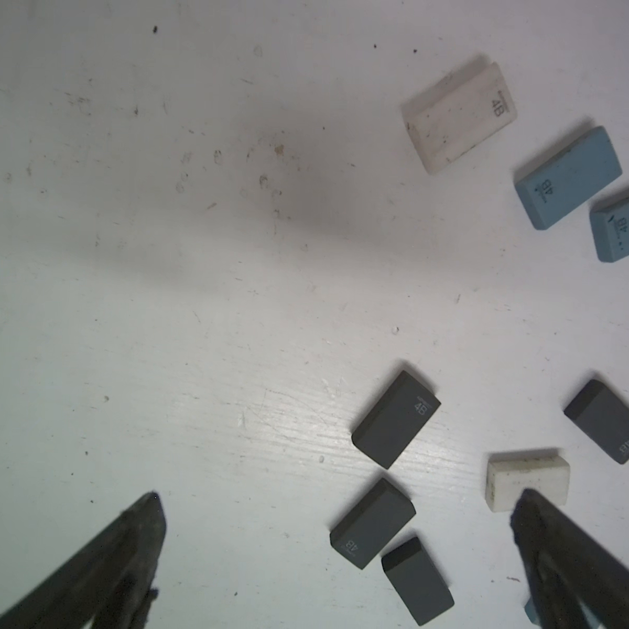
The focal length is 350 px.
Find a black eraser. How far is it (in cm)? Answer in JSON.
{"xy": [415, 577], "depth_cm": 20.1}
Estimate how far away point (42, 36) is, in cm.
14.3
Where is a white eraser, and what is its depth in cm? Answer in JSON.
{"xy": [460, 112], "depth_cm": 15.6}
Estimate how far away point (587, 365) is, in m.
0.197
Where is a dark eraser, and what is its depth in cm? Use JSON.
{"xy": [383, 512], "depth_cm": 19.1}
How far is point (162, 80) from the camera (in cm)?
15.0
